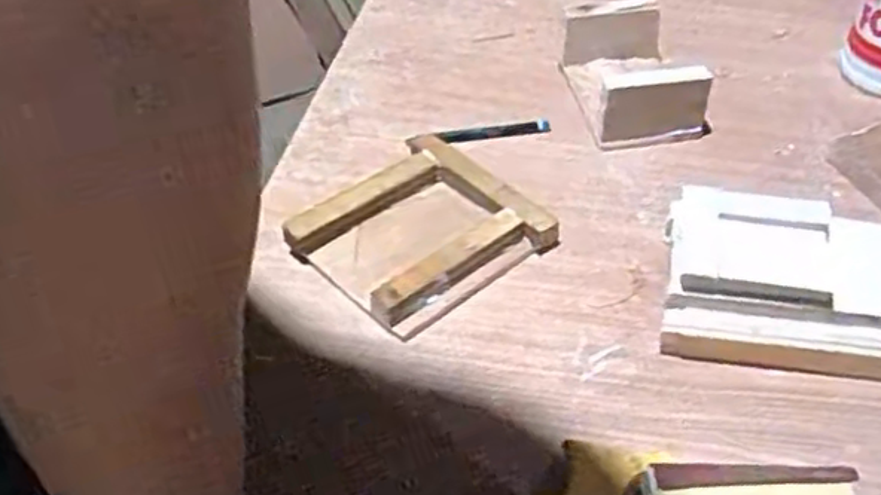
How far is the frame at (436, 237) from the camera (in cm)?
57.0
